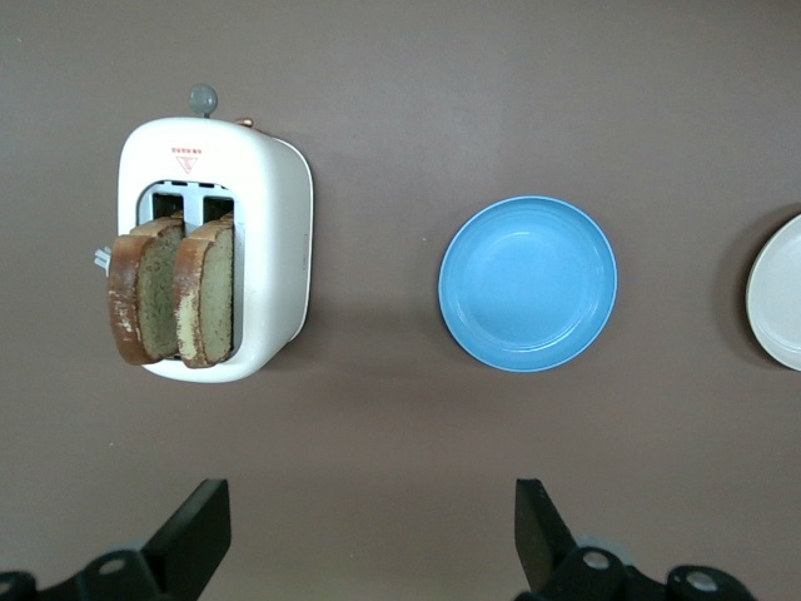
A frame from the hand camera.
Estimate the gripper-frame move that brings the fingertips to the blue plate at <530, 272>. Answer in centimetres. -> 15.3 right, 6.6 up and 39.9 forward
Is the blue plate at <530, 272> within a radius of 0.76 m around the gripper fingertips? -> yes
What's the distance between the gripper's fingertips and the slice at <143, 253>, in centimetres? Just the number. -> 26.7
